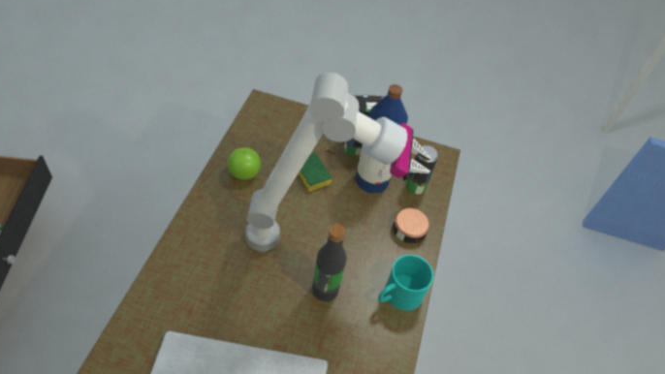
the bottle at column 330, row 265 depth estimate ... 1.1 meters
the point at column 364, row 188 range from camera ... 1.4 meters
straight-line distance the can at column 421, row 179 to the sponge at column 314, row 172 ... 0.3 meters
